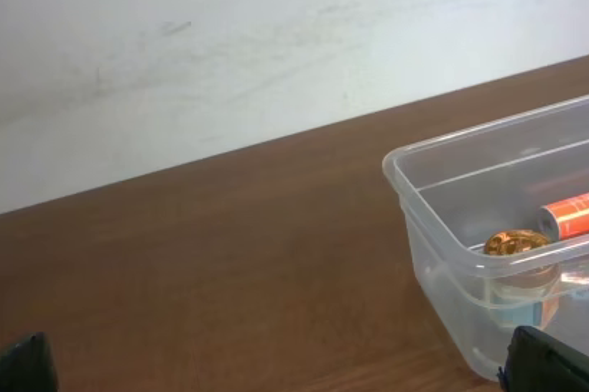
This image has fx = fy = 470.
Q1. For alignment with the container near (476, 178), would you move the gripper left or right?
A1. Right

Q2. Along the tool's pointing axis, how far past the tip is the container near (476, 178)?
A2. 23.0 centimeters

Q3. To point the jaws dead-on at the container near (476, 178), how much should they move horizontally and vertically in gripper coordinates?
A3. 13.6 centimeters right and 6.6 centimeters down

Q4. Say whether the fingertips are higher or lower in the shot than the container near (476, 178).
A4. Lower

